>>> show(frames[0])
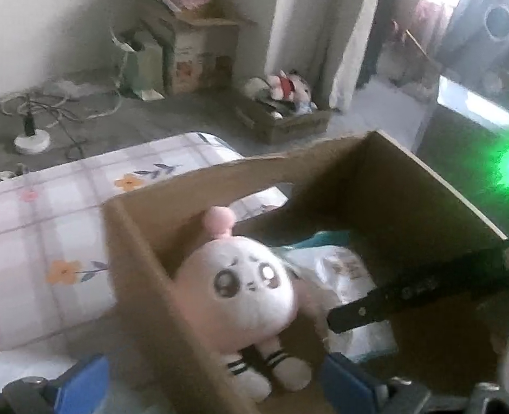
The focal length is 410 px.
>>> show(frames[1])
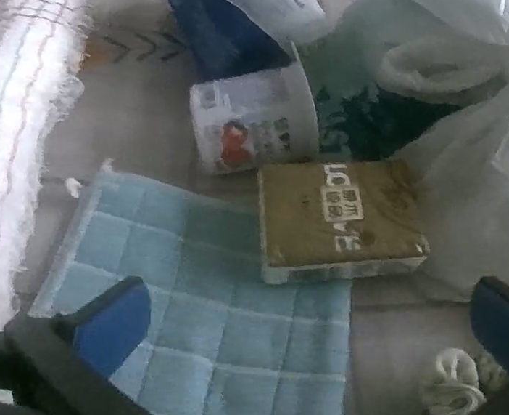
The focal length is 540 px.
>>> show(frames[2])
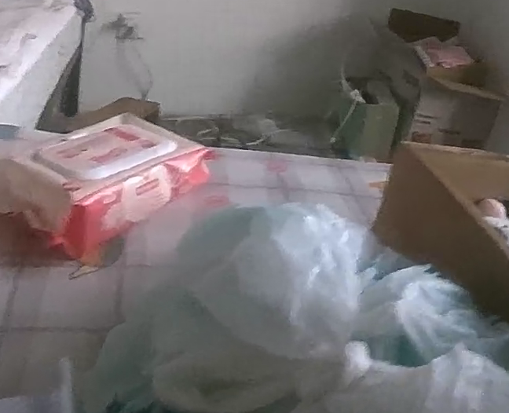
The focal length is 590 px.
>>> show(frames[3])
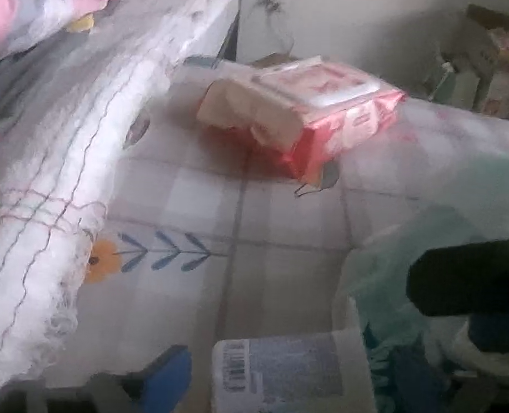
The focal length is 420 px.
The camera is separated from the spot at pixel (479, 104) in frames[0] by 1.19 m.
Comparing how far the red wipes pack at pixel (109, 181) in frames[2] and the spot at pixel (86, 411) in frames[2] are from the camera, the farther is the red wipes pack at pixel (109, 181) in frames[2].
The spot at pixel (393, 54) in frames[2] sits 1.89 m from the camera.
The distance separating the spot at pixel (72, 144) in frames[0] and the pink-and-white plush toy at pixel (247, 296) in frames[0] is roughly 1.24 m.
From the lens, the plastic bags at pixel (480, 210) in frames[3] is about 0.18 m away.
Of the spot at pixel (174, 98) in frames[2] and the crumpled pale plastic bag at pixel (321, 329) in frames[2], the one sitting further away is the spot at pixel (174, 98) in frames[2].
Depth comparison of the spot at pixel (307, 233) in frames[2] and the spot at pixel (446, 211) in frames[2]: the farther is the spot at pixel (446, 211) in frames[2].
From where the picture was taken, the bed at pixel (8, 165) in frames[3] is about 0.23 m away.
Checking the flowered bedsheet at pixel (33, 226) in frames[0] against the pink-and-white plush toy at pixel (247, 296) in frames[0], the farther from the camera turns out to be the flowered bedsheet.
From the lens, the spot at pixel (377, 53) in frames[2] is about 1.98 m away.
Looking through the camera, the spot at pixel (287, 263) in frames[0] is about 0.35 m away.
